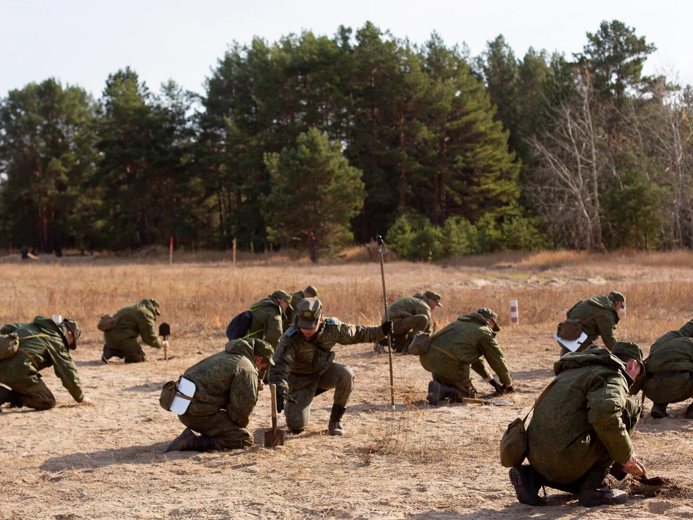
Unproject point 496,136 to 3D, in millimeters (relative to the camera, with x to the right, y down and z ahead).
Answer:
(9362, -7730, 50726)

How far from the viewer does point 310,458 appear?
7.53m

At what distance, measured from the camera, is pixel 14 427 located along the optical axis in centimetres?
887

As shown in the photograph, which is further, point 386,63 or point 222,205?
point 222,205

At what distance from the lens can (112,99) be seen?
2223 inches

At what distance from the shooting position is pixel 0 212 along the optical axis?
71151mm

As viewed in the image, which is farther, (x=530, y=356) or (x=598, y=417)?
(x=530, y=356)

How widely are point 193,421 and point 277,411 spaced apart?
0.82 metres

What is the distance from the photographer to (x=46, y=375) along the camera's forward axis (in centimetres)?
1257

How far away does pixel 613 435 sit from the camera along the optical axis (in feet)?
17.7

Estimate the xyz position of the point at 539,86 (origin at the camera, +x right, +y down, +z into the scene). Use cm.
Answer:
(1499, -1345, 6335)

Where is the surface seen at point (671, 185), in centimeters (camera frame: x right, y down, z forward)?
(1661, -380, 4203)

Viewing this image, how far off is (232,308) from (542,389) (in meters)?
10.0

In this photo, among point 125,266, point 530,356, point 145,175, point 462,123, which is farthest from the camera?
point 145,175

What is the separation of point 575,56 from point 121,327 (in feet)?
134

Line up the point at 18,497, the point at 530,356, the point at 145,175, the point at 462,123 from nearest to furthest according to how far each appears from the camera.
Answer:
the point at 18,497 → the point at 530,356 → the point at 462,123 → the point at 145,175

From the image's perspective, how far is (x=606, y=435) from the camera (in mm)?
5401

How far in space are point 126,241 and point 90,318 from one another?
4456cm

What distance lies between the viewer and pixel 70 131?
228 feet

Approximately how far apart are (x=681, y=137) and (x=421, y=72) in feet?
49.0

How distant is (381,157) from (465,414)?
4248 centimetres

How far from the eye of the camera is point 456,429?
868 centimetres

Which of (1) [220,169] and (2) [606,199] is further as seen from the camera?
(1) [220,169]
